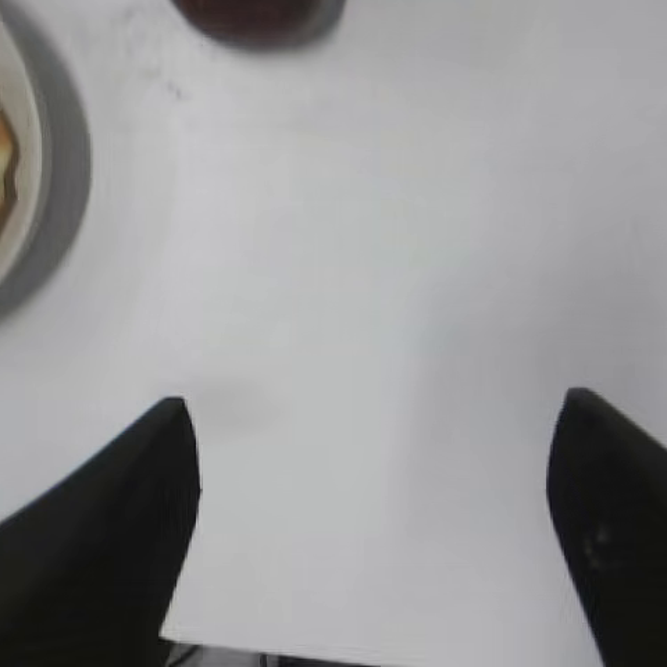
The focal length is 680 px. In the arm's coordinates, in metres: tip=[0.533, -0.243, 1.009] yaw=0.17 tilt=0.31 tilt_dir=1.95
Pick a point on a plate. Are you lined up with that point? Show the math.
Plate: at (24, 182)
Going straight down, the gripper lands at: (398, 302)
Gap right in the picture: about -0.173 m
Gap up in the picture: about 0.058 m
Picture right, in the arm's axes = (cos(yaw), sin(yaw)) = (cos(0.17), sin(0.17)) = (0.986, 0.169)
Picture up, in the arm's axes = (-sin(yaw), cos(yaw)) = (-0.169, 0.986)
Move = gap right * picture right + gap up * picture up = -0.173 * (0.986, 0.169) + 0.058 * (-0.169, 0.986) = (-0.180, 0.028) m
New position = tip + move = (0.533, -0.243) + (-0.180, 0.028) = (0.353, -0.215) m
Distance to move = sqrt((-0.180)^2 + 0.028^2) = 0.182 m
Lined up (within 0.02 m)? 0.182 >= 0.02, so no
